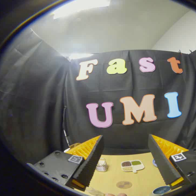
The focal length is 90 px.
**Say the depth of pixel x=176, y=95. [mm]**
The camera is 636 mm from pixel x=176, y=95.

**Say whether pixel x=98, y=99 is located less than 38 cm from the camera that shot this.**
no

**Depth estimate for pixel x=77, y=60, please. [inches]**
It's roughly 46.9 in from the lens.

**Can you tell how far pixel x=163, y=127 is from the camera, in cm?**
It's about 63.5 cm away.

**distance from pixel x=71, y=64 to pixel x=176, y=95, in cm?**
Best guess: 142.5 cm.

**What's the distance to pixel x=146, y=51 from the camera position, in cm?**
About 86.2 cm from the camera.

